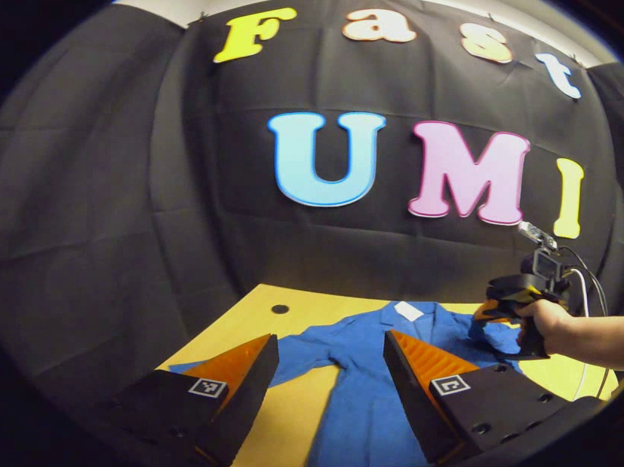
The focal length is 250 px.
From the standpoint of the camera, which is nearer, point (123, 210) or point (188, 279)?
point (123, 210)

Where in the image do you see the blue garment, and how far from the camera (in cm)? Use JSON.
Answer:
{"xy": [366, 400], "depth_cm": 31.2}

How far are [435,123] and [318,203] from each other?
1.414 feet

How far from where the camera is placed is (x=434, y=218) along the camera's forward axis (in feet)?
2.029

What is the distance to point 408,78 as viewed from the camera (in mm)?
516

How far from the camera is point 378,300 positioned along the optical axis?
72.6 centimetres

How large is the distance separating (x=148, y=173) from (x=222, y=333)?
641 mm

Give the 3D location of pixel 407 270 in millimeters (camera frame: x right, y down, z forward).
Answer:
(293, 131, 689)

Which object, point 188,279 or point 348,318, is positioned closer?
point 348,318

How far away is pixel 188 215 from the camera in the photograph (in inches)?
30.40

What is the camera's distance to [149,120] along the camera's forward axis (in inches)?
25.04

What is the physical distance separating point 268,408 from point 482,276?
2.315ft

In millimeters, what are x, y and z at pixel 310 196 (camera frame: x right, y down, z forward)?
(-5, -122, 684)

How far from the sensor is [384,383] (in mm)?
352

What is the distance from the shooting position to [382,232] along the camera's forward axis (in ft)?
2.212

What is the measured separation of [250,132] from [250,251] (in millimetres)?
440

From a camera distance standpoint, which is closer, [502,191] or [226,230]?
[502,191]

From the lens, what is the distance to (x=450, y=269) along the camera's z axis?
2.115 feet
